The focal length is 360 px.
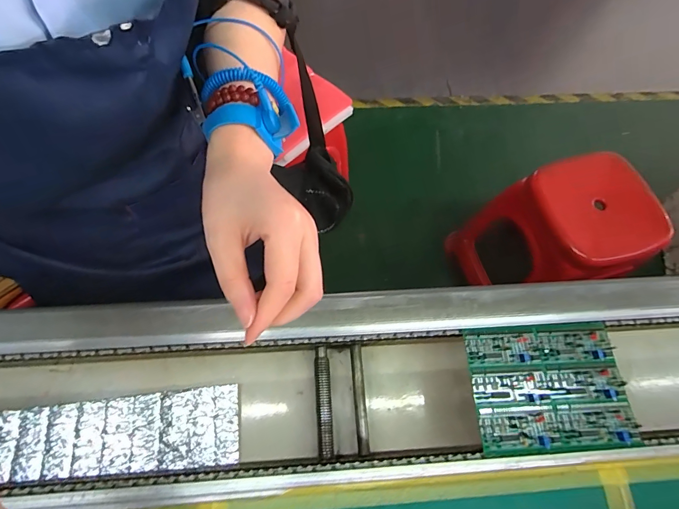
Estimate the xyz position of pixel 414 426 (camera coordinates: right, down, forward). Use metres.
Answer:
(0.097, 0.222, 0.468)

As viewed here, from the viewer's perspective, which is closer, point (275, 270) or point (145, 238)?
point (275, 270)

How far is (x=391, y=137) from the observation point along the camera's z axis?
1530 millimetres

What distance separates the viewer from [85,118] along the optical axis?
0.201 m

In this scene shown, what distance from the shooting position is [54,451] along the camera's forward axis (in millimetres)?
433

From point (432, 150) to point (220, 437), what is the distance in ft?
4.276

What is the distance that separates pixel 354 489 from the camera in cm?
34.1

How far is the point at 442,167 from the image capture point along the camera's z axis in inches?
56.01

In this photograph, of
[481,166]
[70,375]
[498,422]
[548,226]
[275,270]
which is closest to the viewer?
[275,270]

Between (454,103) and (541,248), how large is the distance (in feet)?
3.101

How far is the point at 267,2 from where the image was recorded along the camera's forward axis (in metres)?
0.287

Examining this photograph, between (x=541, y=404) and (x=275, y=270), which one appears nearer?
(x=275, y=270)

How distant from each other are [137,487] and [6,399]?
0.258 m

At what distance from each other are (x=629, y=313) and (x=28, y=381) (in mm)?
741

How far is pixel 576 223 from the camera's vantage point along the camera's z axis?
798 millimetres

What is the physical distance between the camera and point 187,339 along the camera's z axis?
39.2 cm

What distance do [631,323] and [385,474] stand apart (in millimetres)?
331

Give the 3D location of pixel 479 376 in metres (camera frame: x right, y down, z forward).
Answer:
(0.151, 0.131, 0.390)

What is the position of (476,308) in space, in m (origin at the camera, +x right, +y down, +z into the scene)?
(0.152, 0.060, 0.403)

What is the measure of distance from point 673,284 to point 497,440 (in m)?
0.292

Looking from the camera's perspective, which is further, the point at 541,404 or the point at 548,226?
the point at 548,226

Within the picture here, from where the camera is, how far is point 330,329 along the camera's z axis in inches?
15.70

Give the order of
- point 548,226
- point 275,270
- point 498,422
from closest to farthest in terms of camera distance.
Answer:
point 275,270 → point 498,422 → point 548,226
